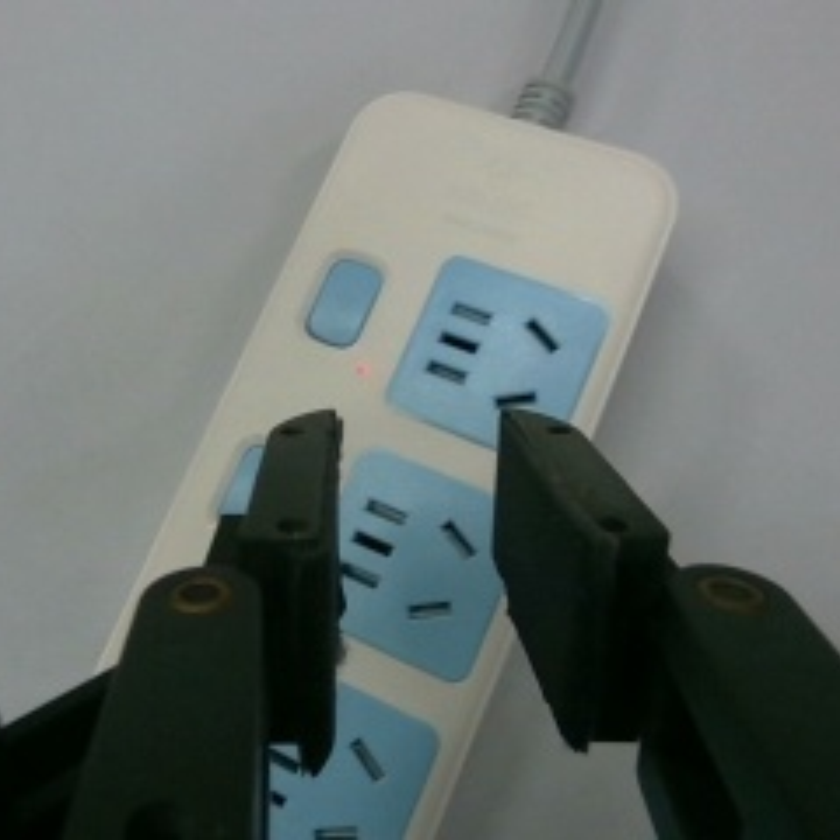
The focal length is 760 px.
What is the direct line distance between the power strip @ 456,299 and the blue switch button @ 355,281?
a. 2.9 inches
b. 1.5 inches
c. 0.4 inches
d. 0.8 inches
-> d. 0.8 inches
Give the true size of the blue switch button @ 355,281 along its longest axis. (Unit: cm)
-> 1.8 centimetres
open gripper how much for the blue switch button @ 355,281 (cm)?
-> 1.2 centimetres
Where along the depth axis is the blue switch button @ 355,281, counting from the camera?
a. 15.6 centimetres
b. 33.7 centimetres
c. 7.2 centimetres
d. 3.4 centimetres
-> a. 15.6 centimetres
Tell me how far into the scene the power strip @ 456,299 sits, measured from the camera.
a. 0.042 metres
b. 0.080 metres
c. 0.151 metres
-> c. 0.151 metres
